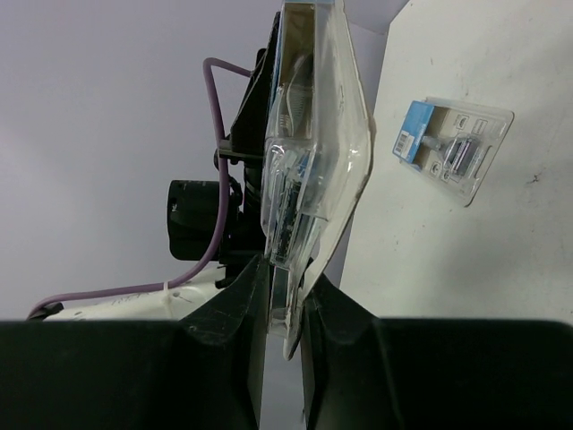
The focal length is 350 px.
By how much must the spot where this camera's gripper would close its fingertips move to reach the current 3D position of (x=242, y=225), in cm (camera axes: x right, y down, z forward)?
(-3.5, -0.8, 17.1)

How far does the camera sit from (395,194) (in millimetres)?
541

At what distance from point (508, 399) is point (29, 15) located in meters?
0.864

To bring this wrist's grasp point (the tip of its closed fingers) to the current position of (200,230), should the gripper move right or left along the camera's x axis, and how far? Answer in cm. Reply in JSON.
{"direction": "left", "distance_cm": 6.9}

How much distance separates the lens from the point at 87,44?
2.145 feet

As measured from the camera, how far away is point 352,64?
0.104 meters

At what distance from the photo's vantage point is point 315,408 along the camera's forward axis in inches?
2.54

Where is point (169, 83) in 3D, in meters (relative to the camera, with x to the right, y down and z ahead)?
(-0.222, -0.251, 0.679)

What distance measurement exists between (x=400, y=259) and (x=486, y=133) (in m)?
0.194

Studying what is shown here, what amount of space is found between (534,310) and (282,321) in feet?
0.797

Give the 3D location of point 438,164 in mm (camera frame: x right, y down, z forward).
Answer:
(192, -62, 439)

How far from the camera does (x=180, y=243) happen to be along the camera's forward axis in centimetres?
30.8

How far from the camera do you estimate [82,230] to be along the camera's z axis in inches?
25.15

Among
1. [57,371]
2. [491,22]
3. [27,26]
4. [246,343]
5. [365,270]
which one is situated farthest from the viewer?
[27,26]

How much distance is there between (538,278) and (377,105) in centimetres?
50.7

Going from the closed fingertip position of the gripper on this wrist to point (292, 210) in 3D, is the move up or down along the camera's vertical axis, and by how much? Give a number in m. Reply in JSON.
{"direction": "up", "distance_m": 0.020}

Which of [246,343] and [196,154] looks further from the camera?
[196,154]

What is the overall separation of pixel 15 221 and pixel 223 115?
1.380 ft

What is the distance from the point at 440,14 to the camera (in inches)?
20.89

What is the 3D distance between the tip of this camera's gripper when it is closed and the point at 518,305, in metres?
0.242

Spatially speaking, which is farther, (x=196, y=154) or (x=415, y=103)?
(x=196, y=154)

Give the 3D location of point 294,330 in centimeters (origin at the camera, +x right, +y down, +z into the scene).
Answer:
(0.3, 4.0, 12.1)

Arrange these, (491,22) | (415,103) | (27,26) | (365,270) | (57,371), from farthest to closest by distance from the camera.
(27,26), (365,270), (415,103), (491,22), (57,371)

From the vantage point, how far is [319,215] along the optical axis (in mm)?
107

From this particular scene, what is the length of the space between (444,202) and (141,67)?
1.941 ft

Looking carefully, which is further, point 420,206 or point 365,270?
point 365,270

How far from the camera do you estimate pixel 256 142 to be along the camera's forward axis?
0.747 ft
